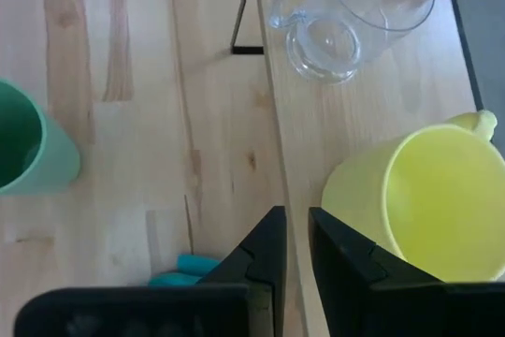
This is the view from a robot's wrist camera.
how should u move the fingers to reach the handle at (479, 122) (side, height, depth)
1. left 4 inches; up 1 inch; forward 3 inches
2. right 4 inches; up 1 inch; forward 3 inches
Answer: 2. right 4 inches; up 1 inch; forward 3 inches
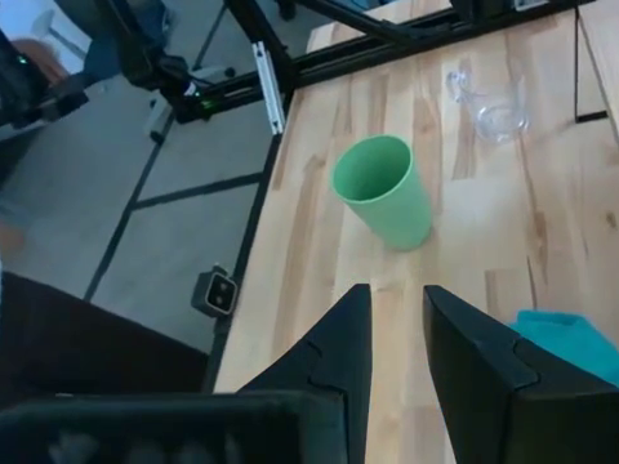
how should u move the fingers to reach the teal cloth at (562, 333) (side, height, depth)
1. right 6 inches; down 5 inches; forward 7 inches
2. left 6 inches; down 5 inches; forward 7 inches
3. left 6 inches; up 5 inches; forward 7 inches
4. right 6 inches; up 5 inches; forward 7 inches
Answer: 1. right 6 inches; down 5 inches; forward 7 inches
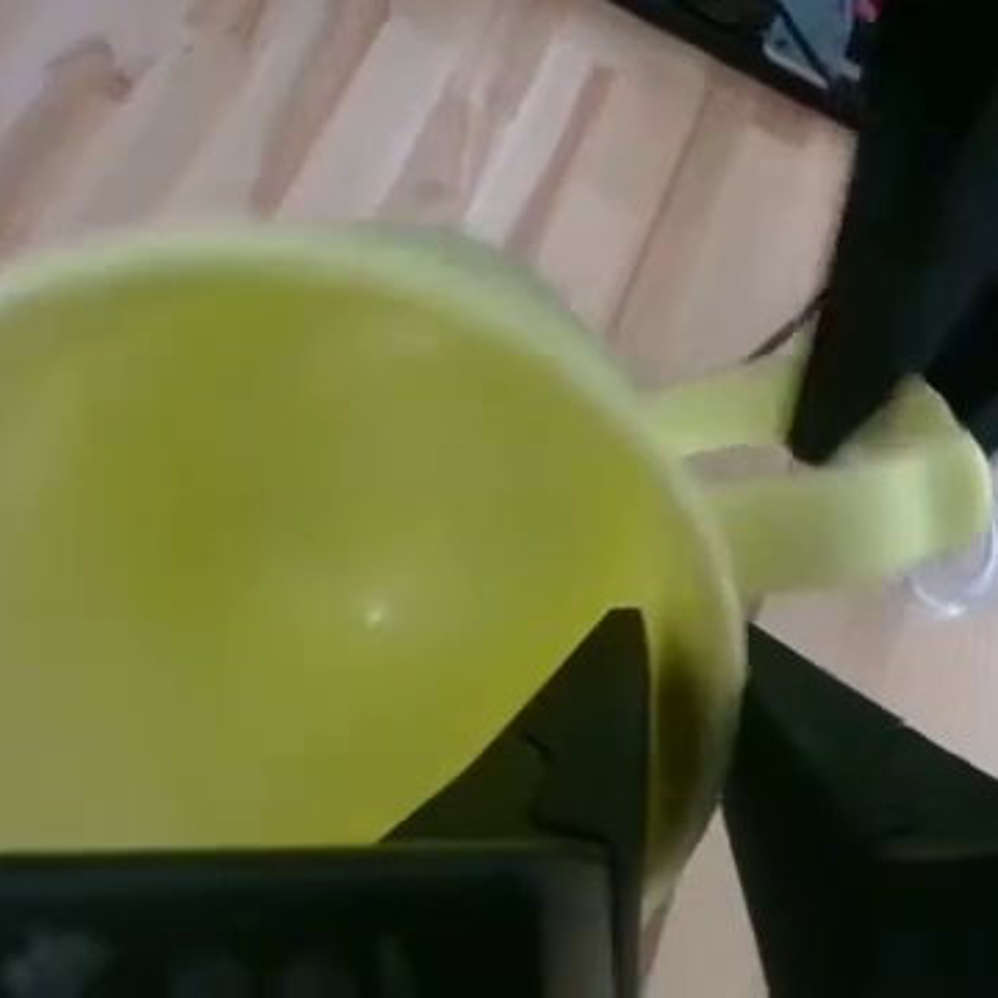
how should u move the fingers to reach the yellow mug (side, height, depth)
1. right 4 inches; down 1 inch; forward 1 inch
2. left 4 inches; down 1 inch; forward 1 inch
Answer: 2. left 4 inches; down 1 inch; forward 1 inch
